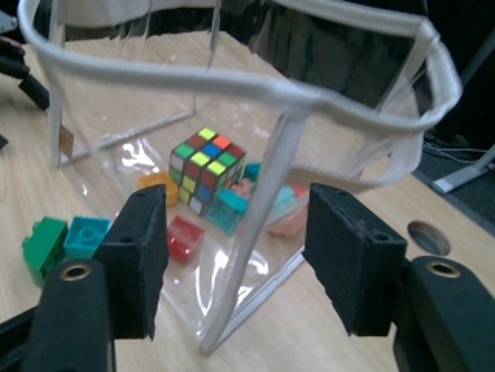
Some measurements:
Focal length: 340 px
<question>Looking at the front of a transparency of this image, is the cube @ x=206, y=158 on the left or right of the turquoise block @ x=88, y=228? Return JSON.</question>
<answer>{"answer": "right"}</answer>
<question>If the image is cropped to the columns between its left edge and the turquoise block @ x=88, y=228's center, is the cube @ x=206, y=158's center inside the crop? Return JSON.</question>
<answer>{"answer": "no"}</answer>
